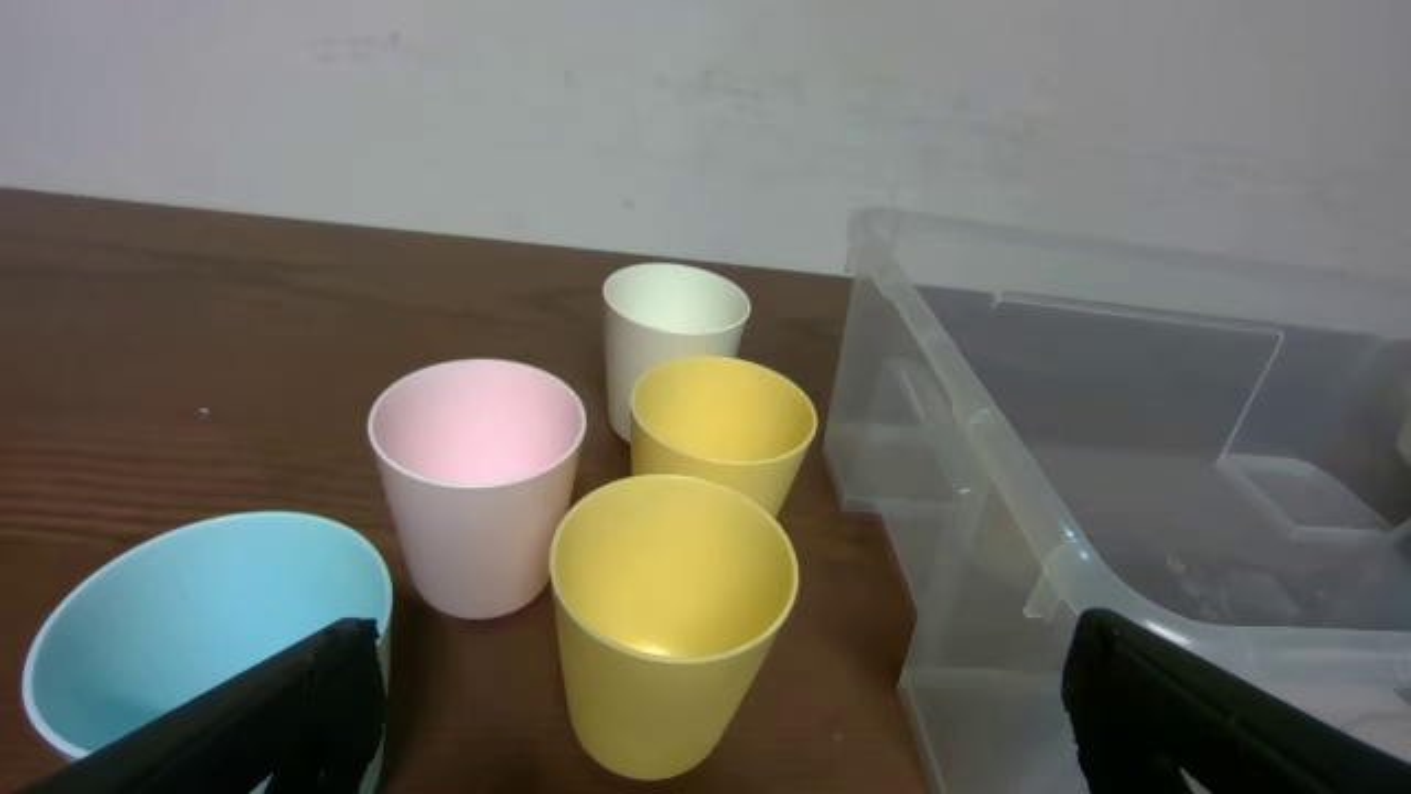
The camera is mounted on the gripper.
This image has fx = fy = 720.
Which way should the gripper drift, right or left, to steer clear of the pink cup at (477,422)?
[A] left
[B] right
[B] right
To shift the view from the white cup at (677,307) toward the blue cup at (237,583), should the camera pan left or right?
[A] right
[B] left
[B] left
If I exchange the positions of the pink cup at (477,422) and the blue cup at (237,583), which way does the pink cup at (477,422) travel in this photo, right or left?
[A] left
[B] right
[A] left
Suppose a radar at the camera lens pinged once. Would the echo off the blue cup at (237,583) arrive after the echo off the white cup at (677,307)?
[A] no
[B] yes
[A] no
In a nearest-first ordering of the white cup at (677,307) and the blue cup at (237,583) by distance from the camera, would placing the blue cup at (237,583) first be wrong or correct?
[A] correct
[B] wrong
[A] correct
